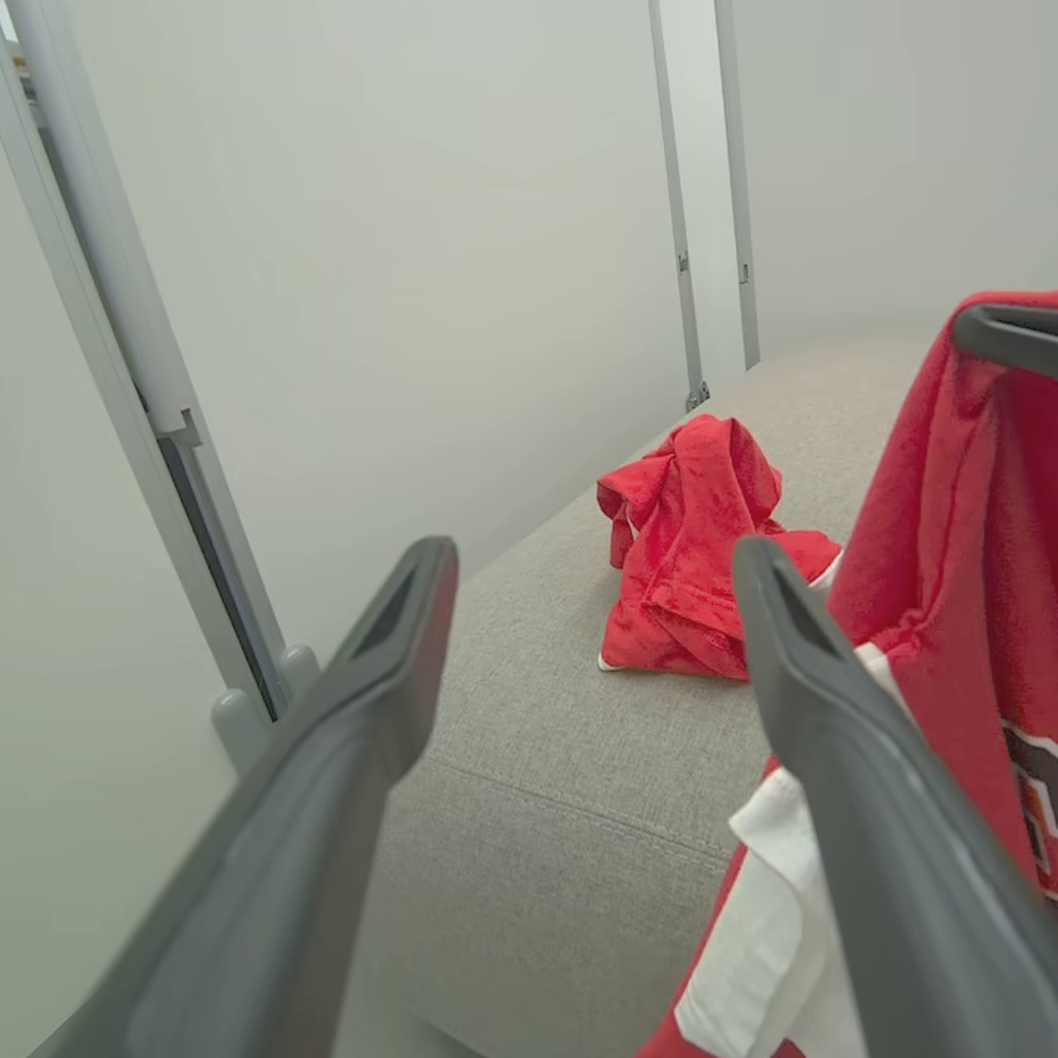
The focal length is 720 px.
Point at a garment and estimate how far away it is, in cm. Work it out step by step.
Pixel: (685, 501)
Opposite edges: (717, 420), (719, 675)
Size in the image = √((719 − 717)² + (675 − 420)²) = 255 px
True size ≈ 13.9 cm
Depth = focal length × true size / size in the image = 720 × 13.9 / 255 = 39.2 cm
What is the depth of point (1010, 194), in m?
1.03
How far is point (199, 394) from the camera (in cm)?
63.3
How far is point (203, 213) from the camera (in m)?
0.62
